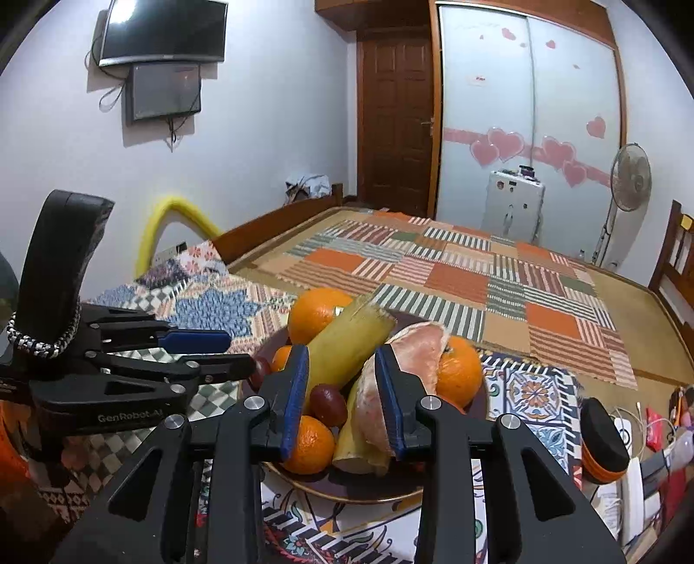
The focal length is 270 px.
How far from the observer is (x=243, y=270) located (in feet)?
2.67

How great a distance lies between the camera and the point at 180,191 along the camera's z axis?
3.775 ft

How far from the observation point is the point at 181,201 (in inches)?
45.17

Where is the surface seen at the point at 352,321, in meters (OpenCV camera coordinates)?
(0.009, 0.022, 0.177)

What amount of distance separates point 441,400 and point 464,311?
605 millimetres

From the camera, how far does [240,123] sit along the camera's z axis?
1.35m

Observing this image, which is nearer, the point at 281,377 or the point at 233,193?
the point at 281,377

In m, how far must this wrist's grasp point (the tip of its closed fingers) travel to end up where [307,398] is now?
0.05

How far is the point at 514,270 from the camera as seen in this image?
2.630 ft

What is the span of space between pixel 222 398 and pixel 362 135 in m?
2.87

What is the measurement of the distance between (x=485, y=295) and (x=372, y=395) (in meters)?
0.67

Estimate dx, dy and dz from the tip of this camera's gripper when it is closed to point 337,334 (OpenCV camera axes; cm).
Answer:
(-0.2, -0.6, 4.4)

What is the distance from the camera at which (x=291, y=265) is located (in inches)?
32.86

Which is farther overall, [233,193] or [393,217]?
[233,193]

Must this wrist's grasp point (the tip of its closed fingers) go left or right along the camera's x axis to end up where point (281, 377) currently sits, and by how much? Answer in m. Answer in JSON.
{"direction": "left", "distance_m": 0.022}

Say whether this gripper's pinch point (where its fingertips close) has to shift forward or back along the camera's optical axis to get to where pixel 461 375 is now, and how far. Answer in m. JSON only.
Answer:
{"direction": "forward", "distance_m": 0.031}

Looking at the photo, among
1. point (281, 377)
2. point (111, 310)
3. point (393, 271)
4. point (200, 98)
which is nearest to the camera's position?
point (281, 377)

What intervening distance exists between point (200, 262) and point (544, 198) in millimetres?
2117

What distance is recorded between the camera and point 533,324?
551mm

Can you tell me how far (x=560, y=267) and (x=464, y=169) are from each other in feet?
3.86

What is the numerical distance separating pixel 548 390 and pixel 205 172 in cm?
160.8

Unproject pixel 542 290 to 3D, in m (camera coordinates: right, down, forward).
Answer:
(0.657, 0.010, 0.684)

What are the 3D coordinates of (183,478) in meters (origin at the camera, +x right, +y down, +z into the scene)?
(-0.043, 0.052, 0.050)

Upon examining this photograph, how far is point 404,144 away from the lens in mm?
2332

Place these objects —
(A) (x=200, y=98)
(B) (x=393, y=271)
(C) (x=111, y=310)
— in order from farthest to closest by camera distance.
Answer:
(A) (x=200, y=98), (B) (x=393, y=271), (C) (x=111, y=310)

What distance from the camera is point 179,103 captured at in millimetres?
880

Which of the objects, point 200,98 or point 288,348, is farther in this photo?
point 200,98
